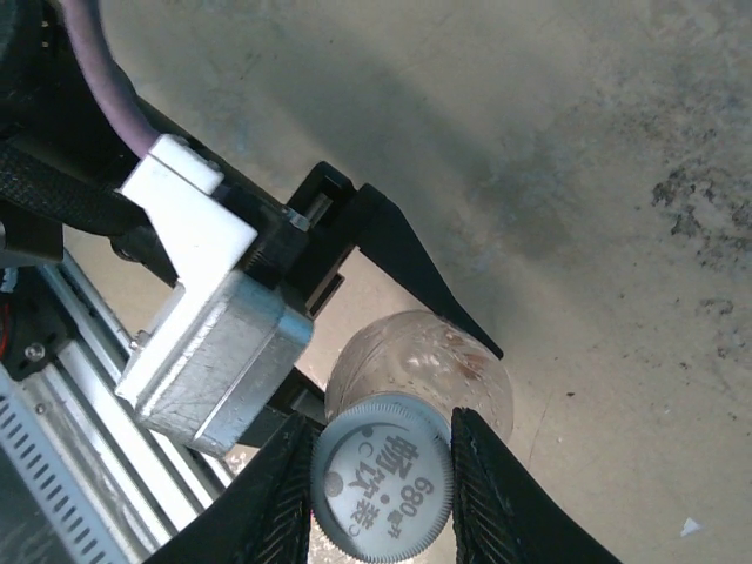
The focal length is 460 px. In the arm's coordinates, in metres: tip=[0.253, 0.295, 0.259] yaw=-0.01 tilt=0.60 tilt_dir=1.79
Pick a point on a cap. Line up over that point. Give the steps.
Cap: at (382, 484)
Where the gripper would land: (383, 436)
Error right in the picture ≈ 0.003 m
Error up in the picture ≈ -0.005 m
Picture right, in the arm's axes = (cos(yaw), sin(yaw)) = (cos(-0.01), sin(-0.01)) = (1.000, -0.010)
Picture up, in the arm's axes = (-sin(yaw), cos(yaw)) = (0.010, 1.000)
Move = error right × picture right + error up × picture up = 0.003 × (1.000, -0.010) + (-0.005) × (0.010, 1.000) = (0.003, -0.005) m
Target = tip + move = (0.253, 0.295) + (0.003, -0.005) = (0.256, 0.290) m
Length of the move = √(0.003² + (-0.005)²) = 0.006 m
Lined up already (within 0.02 m)? 0.006 < 0.02, so yes
